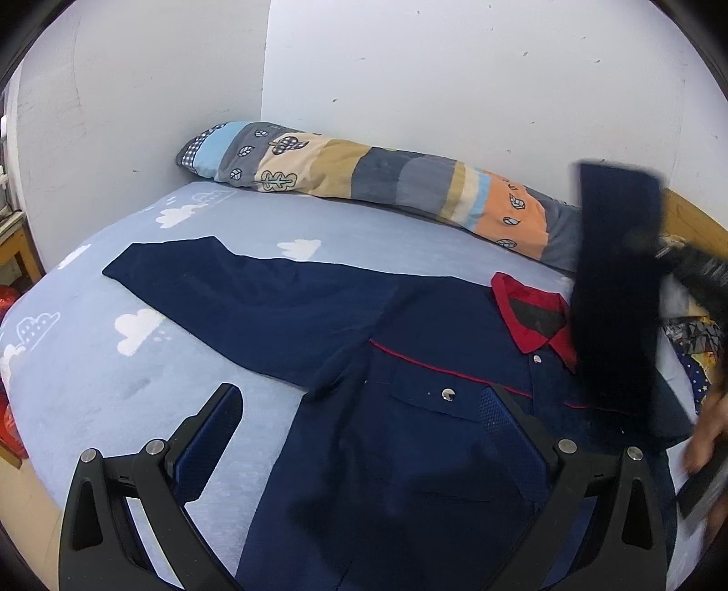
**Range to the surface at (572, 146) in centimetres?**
77.1

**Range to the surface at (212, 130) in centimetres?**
71.3

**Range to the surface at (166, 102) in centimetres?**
55.4

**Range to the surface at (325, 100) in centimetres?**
96.6

